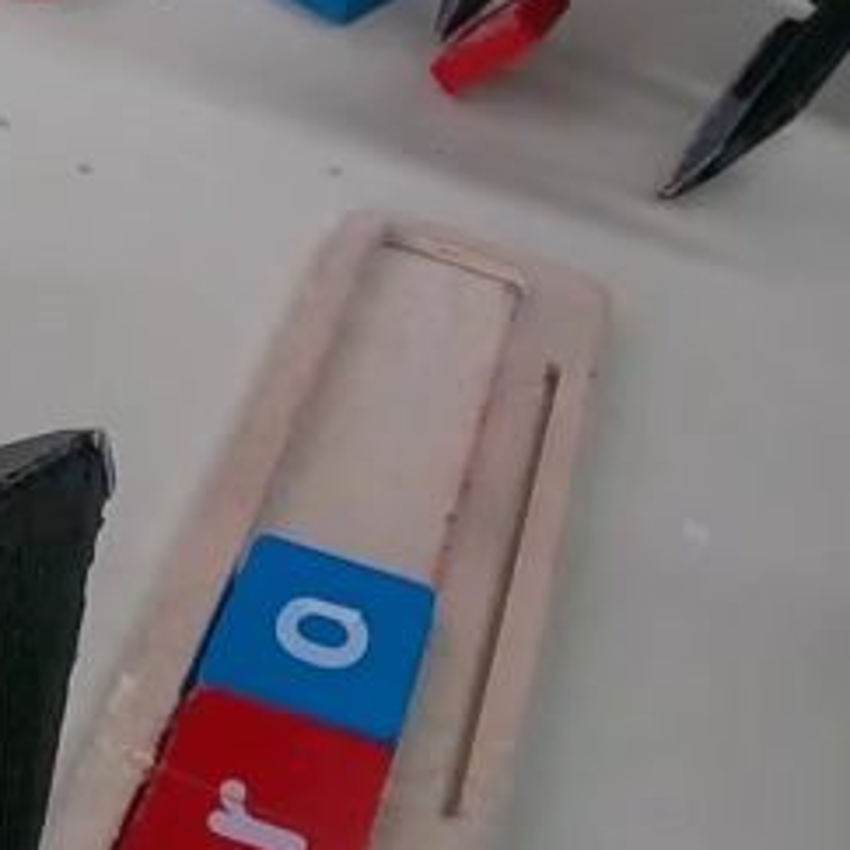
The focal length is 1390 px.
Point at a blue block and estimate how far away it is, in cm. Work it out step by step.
Position in the image: (323, 638)
Edges: (225, 605), (418, 667)
Apparent size = √((418 - 225)² + (667 - 605)²) = 203 px
Real size ≈ 3.1 cm
Depth = focal length · real size / apparent size = 1390 · 3.1 / 203 = 21.2 cm
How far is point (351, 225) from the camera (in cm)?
28.8
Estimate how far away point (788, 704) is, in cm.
23.3
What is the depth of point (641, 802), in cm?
21.2
